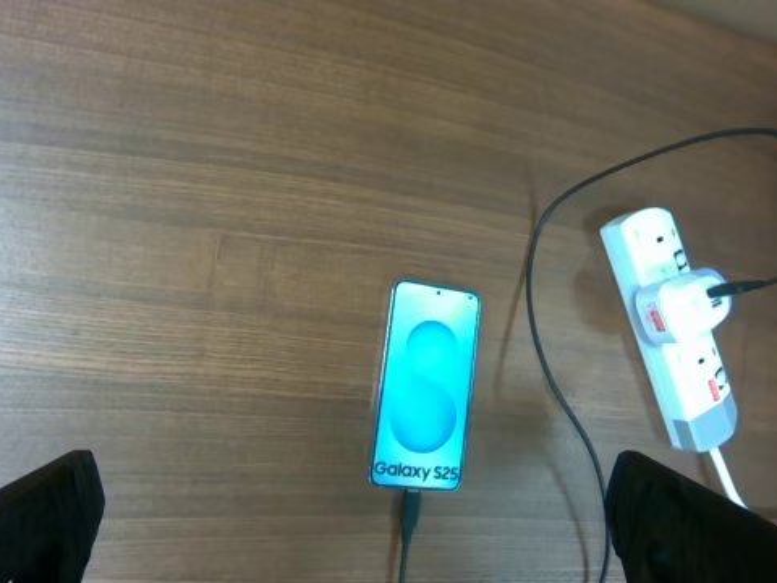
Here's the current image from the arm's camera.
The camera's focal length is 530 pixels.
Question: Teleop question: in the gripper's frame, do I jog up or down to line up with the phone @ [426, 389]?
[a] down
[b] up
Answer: a

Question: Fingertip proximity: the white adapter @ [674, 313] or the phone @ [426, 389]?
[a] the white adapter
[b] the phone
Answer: b

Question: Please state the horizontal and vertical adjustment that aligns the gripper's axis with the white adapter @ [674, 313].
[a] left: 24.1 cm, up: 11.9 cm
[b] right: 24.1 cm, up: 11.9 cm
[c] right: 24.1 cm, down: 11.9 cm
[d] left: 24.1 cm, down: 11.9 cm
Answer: c

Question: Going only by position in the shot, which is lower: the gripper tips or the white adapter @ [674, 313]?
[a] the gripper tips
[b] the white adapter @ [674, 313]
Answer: a

